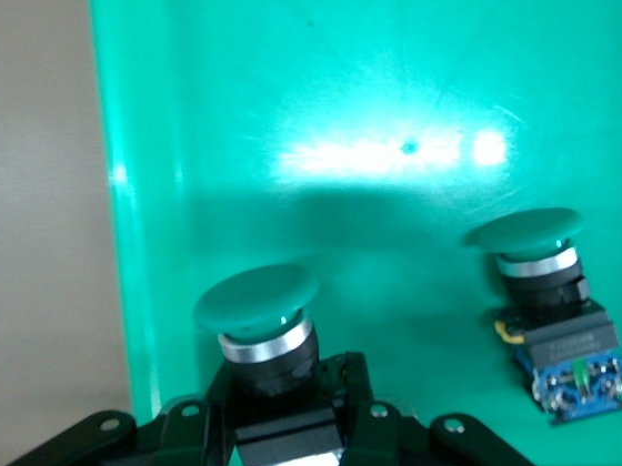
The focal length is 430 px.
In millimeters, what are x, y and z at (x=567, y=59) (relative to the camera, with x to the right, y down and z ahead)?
(107, -73, 173)

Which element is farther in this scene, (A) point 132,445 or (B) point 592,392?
(B) point 592,392

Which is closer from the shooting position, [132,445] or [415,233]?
[132,445]

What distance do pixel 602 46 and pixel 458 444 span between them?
0.169 m

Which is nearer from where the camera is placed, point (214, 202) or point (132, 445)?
point (132, 445)

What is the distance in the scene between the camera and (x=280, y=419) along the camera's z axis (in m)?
0.126

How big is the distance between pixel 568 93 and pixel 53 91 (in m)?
0.232

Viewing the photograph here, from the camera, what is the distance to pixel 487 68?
0.584 feet

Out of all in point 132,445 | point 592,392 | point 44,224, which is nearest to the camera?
point 132,445

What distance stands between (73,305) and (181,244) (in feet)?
0.214

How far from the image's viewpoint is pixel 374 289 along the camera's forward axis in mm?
195

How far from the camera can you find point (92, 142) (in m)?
0.205

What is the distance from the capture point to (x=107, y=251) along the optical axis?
210 mm

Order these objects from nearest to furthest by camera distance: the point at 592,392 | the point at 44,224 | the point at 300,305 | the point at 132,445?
the point at 132,445 → the point at 300,305 → the point at 592,392 → the point at 44,224

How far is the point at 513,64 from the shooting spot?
176mm

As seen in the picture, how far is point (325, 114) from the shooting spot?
19.0 centimetres

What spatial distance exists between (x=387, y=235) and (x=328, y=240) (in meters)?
0.027

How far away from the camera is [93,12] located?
190mm

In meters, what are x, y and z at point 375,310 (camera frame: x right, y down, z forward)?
(0.030, 0.035, 0.196)

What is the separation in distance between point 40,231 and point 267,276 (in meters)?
0.129

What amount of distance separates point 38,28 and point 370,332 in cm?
21.1

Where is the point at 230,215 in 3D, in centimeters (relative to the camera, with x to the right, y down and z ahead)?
(-3.7, -0.8, 20.1)

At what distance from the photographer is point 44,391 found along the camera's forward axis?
0.729ft
